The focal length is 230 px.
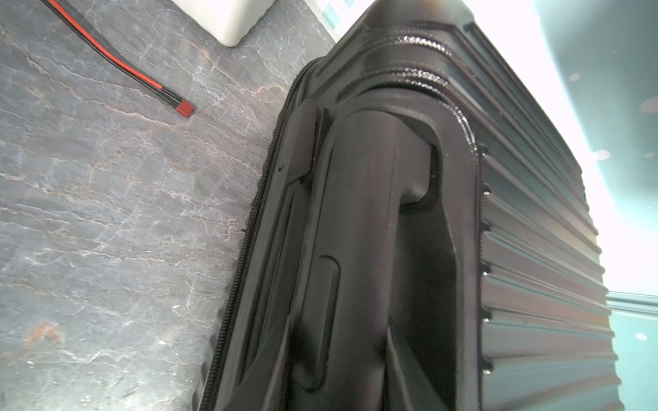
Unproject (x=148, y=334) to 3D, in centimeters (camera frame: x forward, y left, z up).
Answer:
(19.8, 15.8, -10.8)

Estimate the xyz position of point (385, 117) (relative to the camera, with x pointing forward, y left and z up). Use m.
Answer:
(0.089, -0.021, 0.030)

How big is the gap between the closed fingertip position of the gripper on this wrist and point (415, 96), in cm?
9.9

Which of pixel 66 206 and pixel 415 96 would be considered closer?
pixel 415 96

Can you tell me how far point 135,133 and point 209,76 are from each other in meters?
0.095

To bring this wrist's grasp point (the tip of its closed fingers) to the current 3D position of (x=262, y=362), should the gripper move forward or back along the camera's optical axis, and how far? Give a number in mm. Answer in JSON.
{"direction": "back", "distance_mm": 25}

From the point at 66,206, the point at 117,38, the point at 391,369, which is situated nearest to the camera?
the point at 391,369

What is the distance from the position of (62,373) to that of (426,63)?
0.309 meters

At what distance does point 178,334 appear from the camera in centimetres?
21.0

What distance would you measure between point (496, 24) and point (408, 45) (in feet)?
1.067

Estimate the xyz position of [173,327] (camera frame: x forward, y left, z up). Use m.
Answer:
(0.209, 0.143, -0.108)

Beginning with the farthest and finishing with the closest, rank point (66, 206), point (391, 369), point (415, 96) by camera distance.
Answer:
point (66, 206) > point (415, 96) > point (391, 369)

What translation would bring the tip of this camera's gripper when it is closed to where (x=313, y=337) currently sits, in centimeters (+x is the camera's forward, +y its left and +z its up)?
(-2.3, 0.6, 1.0)

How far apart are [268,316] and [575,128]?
20.34 inches

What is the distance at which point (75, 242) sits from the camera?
18.2 cm

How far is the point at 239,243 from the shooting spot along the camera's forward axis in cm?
24.9

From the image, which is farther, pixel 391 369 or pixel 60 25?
pixel 60 25

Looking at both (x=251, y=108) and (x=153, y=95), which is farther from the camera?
(x=251, y=108)

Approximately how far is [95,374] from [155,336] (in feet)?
0.131

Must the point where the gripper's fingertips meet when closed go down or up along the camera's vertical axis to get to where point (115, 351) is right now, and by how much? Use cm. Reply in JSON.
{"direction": "down", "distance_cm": 6.4}

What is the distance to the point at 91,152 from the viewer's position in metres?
0.195

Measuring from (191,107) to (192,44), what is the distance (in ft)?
0.237

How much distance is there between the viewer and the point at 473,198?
10.5cm

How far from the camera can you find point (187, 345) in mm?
212

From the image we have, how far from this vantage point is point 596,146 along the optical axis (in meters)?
0.368

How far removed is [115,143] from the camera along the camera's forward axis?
0.204 metres

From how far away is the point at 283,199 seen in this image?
12.5cm
